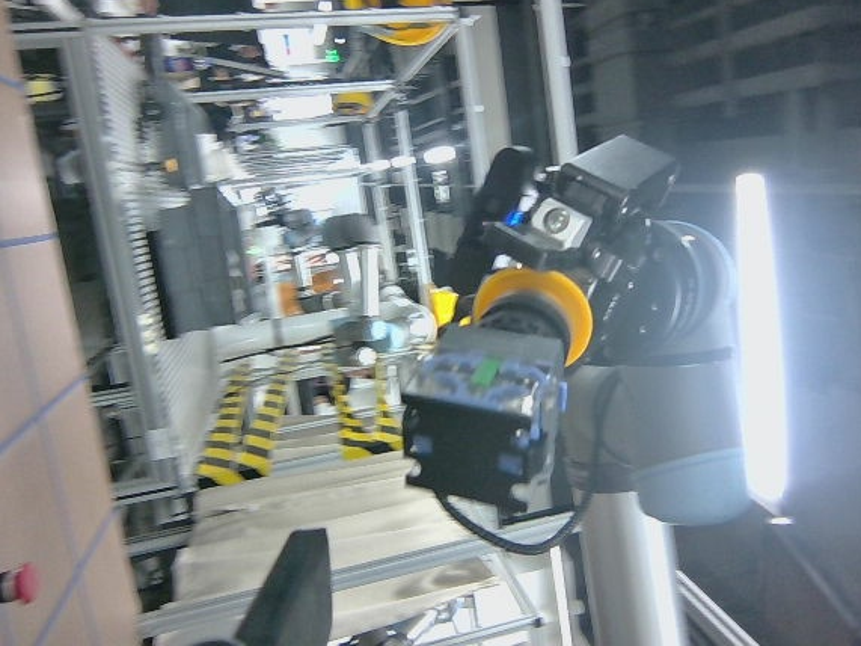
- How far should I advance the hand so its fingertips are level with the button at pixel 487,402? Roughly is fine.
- Approx. 0.07 m.
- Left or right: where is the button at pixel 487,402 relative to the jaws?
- Left, no doubt.
